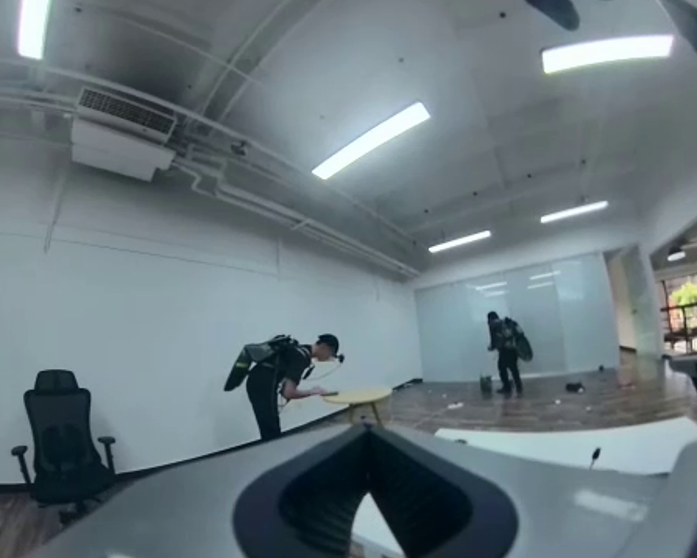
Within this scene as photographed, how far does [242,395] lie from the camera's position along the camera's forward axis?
211.6cm

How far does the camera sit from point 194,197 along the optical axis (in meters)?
2.268

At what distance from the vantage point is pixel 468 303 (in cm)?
439.3

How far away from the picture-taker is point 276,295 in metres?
2.782

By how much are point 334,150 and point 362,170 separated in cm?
58.0

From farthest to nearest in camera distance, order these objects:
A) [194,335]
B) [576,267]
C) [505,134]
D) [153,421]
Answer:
1. [576,267]
2. [505,134]
3. [194,335]
4. [153,421]

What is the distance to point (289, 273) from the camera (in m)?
2.993

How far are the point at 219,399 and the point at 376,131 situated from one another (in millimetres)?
2710

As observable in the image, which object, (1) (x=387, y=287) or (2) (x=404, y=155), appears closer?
(2) (x=404, y=155)

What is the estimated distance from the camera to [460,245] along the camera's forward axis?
469.2 cm

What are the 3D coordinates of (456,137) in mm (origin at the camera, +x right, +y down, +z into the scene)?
(1308, -1806, 2645)

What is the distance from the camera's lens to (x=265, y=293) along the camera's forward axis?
266.7 cm

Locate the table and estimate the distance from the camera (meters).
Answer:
[548, 449], 0.419 meters

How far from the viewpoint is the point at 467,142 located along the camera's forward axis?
2699mm

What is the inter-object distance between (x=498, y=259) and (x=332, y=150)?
360.3 centimetres

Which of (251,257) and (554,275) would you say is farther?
(554,275)

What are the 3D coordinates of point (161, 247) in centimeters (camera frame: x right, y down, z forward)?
(-174.1, -35.0, 191.7)

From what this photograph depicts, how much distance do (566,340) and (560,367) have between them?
0.488 metres
